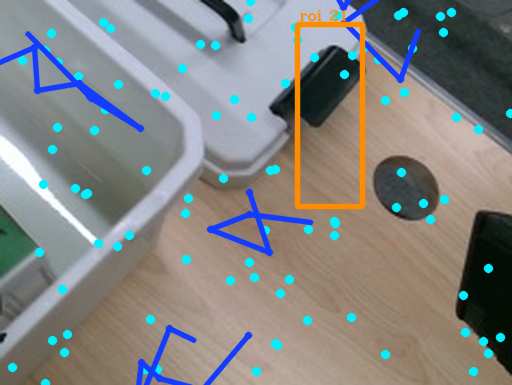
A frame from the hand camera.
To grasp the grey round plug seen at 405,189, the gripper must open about 4.7 centimetres.
